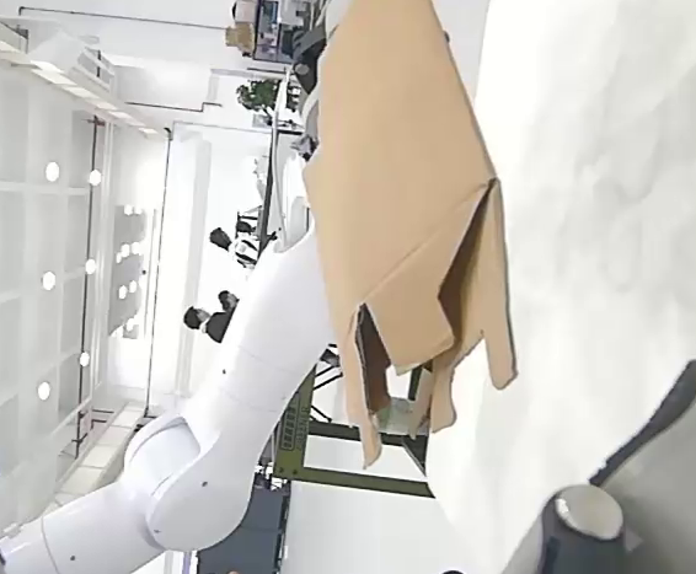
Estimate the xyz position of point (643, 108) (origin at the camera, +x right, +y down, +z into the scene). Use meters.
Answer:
(0.186, -0.112, 0.389)

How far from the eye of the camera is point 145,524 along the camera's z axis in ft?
1.665

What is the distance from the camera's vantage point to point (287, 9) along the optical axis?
494.1cm

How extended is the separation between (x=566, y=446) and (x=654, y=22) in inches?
11.31

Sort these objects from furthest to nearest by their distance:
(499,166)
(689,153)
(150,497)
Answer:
(499,166)
(150,497)
(689,153)

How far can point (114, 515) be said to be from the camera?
50.6 cm

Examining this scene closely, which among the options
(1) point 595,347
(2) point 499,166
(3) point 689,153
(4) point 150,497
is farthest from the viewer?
(2) point 499,166

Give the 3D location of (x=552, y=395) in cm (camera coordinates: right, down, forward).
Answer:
(15.8, 8.4, 46.2)

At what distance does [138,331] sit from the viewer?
277.85 inches

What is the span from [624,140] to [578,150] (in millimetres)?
57

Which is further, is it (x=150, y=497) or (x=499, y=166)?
(x=499, y=166)

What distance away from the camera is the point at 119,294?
7.025 m

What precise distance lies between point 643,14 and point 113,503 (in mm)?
566

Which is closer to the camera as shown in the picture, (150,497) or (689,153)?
(689,153)

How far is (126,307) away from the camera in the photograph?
277.03 inches

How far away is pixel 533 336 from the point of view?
50.4 cm

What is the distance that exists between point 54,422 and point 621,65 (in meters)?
7.344

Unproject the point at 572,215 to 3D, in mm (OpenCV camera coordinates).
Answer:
(169, -53, 462)

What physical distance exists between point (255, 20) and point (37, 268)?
359.3cm

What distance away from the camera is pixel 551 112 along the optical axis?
1.682ft

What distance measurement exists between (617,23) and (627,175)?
114mm

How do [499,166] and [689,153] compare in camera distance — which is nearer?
[689,153]

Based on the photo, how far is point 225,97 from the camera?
6.618 meters
